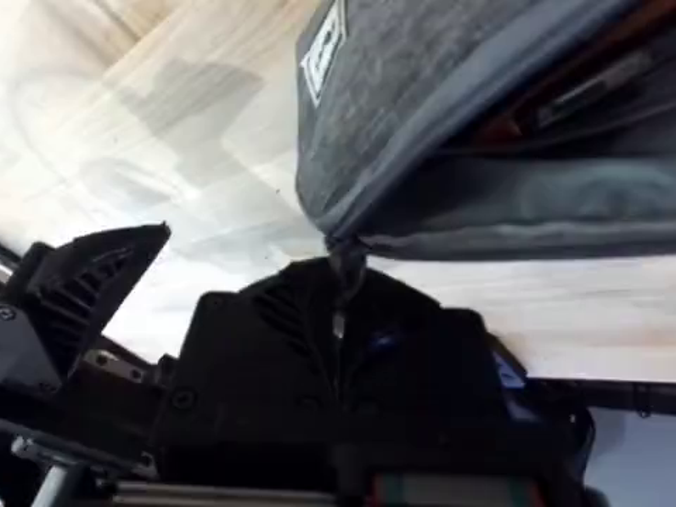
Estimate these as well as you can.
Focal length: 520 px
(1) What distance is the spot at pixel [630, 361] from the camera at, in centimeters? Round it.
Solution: 38
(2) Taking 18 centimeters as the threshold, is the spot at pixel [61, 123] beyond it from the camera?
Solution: yep
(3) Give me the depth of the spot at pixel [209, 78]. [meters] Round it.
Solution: 0.25
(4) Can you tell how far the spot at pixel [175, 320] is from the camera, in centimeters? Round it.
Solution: 61
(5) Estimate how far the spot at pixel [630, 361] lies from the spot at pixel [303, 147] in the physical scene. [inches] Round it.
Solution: 12
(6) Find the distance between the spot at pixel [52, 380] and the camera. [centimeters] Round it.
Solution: 22
